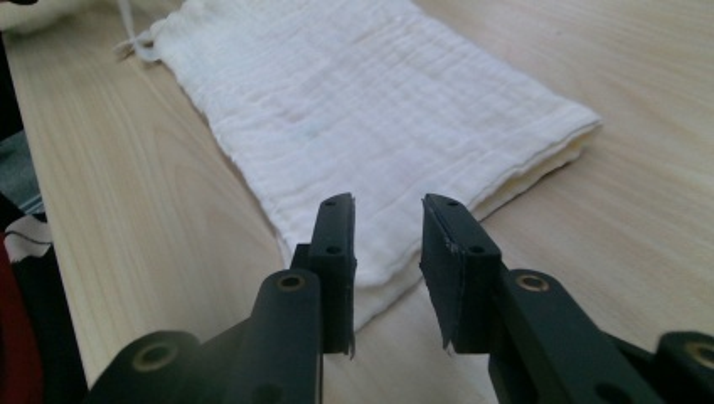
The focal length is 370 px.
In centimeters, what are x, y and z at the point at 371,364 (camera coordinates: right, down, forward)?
(0.5, 5.5, 12.4)

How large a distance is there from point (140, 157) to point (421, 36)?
0.179m

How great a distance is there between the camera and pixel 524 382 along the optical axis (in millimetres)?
62

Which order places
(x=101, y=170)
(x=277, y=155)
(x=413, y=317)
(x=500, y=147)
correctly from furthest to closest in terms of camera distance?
(x=101, y=170) > (x=277, y=155) > (x=500, y=147) > (x=413, y=317)

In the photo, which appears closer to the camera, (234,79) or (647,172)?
(647,172)

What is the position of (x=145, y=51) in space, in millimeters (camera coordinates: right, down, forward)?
(-161, -115, 278)

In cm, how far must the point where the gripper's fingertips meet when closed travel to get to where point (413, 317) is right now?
4.0

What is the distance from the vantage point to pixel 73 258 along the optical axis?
17.4 centimetres

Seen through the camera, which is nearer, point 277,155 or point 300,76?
point 277,155

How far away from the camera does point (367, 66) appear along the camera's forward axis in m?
0.211

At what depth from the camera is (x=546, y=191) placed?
0.489 feet

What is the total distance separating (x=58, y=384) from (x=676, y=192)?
0.317 metres

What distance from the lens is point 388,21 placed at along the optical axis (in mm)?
236

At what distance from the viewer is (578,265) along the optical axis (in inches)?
5.11

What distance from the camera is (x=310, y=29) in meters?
0.244

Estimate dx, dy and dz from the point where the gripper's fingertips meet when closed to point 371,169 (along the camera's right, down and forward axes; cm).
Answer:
(-0.2, -2.1, 5.5)

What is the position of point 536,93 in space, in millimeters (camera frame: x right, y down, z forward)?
(83, -50, 169)

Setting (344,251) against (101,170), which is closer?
(344,251)

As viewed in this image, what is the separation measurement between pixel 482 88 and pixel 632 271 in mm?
105

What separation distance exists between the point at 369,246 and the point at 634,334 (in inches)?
3.54

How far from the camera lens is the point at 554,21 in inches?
8.27

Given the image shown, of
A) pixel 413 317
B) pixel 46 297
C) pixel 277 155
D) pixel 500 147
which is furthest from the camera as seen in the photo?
pixel 46 297

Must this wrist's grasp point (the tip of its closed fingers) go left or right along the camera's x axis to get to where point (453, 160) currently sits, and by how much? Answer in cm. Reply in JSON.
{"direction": "right", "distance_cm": 3.4}

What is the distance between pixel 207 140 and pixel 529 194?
16.7cm

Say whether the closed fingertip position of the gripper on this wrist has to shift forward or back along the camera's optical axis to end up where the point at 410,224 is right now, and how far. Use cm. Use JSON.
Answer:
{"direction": "forward", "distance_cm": 2.6}

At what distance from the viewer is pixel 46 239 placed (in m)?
0.303

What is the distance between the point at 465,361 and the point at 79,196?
210 mm
